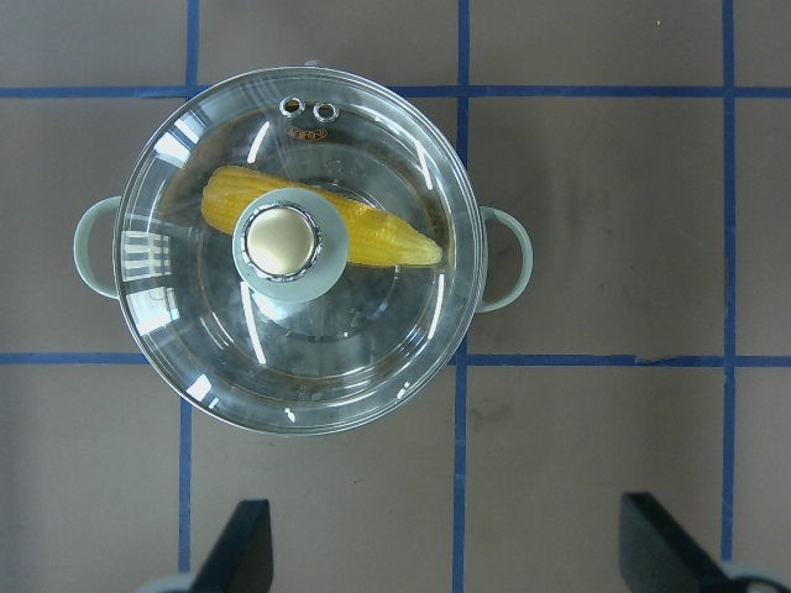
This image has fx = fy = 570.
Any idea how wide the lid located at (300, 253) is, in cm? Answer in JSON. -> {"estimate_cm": 24}
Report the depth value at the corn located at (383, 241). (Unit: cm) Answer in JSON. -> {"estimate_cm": 42}
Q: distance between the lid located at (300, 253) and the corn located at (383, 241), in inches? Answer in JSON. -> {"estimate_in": 5}
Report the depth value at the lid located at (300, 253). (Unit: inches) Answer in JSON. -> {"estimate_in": 12}
